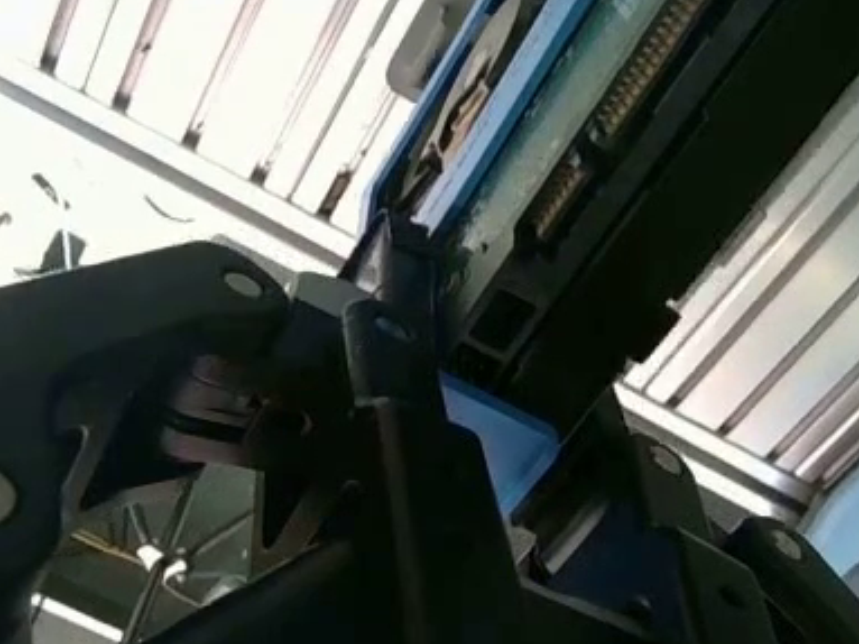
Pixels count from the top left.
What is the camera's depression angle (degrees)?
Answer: About 62 degrees.
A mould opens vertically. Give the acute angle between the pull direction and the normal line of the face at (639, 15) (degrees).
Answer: About 85 degrees.
